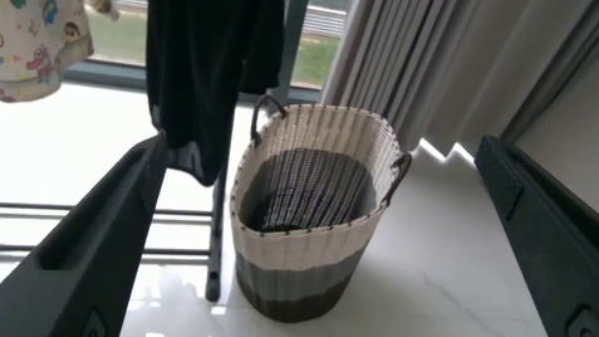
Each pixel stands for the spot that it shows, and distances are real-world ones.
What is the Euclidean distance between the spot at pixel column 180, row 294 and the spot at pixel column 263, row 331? 24.7 centimetres
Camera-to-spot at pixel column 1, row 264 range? 103.7 centimetres
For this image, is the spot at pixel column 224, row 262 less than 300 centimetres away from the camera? yes
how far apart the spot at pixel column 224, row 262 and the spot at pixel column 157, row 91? 57.9 centimetres
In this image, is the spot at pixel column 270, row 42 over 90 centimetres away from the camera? no
